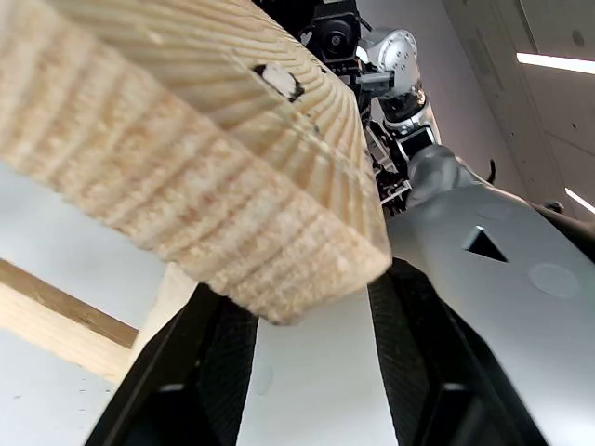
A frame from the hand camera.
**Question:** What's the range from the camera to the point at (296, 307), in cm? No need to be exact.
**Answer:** It's about 7 cm away.

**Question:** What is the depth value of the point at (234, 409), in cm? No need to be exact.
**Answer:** Approximately 7 cm.

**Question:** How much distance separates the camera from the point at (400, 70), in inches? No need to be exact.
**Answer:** The point at (400, 70) sits about 13 in away.

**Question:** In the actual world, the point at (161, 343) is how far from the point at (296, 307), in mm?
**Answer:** It comes to 30 mm.

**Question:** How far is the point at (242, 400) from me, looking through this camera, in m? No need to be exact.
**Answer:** Close to 0.08 m.

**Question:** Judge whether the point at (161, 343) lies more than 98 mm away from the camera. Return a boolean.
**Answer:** false

